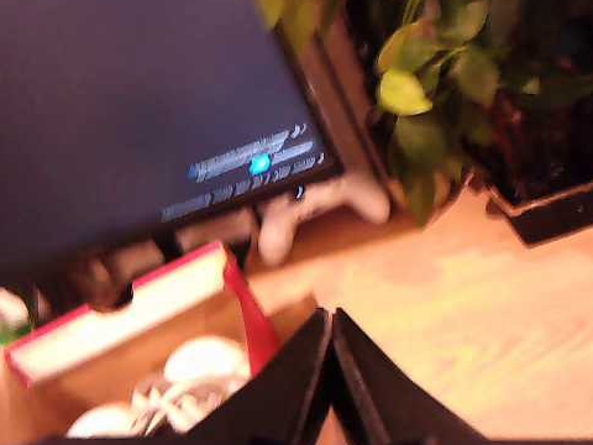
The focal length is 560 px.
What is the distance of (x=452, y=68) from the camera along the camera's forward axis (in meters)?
0.406

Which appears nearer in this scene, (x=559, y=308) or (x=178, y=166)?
(x=559, y=308)

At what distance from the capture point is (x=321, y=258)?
1.992 feet

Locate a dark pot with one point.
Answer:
(572, 178)

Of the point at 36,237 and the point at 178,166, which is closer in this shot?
the point at 178,166

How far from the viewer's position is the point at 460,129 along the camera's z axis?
46.7cm

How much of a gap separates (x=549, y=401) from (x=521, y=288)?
10.8 cm

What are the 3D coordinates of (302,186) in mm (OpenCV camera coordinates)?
(5, -33, 504)

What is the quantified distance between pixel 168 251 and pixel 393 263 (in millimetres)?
299

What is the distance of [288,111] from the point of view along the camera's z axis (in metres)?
0.473

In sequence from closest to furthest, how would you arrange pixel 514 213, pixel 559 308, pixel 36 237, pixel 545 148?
pixel 559 308 < pixel 514 213 < pixel 545 148 < pixel 36 237

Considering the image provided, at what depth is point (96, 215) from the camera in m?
0.563

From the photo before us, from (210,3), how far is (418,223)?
0.953ft

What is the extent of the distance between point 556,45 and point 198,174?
318 millimetres

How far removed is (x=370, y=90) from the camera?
1.837 feet

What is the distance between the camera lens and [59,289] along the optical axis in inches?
30.29

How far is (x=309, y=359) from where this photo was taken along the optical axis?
0.342 feet

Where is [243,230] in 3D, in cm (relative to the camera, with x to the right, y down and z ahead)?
(-6.7, 1.0, 72.6)
